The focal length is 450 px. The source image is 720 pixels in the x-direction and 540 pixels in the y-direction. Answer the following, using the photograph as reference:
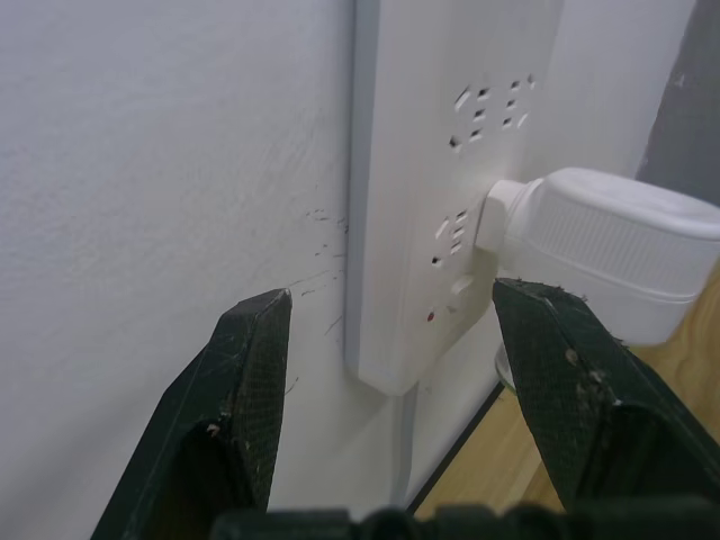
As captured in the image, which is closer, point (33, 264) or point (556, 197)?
point (33, 264)

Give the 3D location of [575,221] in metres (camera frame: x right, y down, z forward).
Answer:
(0.067, -0.015, 0.136)

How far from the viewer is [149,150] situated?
0.316 feet

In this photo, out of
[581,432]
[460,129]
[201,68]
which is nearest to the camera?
[581,432]

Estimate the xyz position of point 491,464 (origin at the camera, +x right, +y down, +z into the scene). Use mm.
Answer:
(106, 156, 351)

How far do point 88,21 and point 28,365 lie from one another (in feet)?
0.23

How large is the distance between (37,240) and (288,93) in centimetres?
6.7

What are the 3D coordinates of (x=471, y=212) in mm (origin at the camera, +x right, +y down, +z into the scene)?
(42, -21, 162)

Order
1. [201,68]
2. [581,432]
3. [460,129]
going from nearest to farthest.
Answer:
[581,432] < [201,68] < [460,129]

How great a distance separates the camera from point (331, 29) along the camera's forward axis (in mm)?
118

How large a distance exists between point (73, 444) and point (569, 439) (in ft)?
0.36

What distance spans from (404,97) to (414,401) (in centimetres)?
19.2

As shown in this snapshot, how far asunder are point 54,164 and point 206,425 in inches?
2.37

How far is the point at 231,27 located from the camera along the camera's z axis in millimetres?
100

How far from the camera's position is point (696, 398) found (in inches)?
15.61

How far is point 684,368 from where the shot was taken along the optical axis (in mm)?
429

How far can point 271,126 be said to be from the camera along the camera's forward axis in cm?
11.7

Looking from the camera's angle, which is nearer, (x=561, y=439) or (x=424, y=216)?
(x=561, y=439)

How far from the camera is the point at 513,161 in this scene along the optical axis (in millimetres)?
175

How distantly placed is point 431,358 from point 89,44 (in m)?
0.15

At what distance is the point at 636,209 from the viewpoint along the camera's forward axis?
12.5 cm

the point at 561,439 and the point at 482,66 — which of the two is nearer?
the point at 561,439

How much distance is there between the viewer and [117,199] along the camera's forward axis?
95 millimetres
